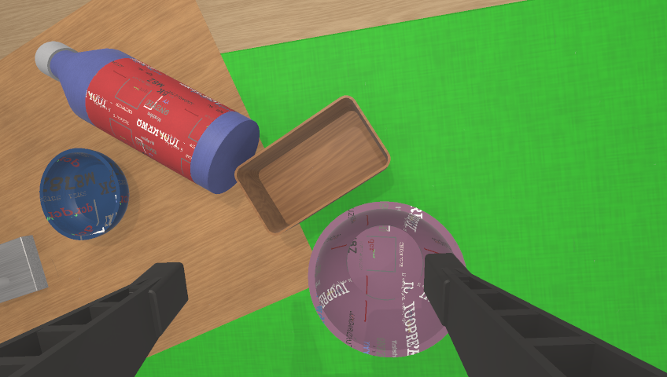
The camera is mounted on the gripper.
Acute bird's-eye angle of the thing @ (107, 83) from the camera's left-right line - 28 degrees
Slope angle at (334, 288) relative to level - 65 degrees
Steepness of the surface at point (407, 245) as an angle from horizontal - 0 degrees
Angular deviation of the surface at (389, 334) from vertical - 16 degrees
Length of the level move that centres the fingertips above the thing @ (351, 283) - 44 millimetres
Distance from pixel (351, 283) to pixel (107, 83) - 237 millimetres
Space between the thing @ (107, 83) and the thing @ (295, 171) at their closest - 9 millimetres
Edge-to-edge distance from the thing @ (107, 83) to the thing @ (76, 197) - 23 millimetres
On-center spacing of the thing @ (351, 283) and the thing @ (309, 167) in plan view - 94 millimetres
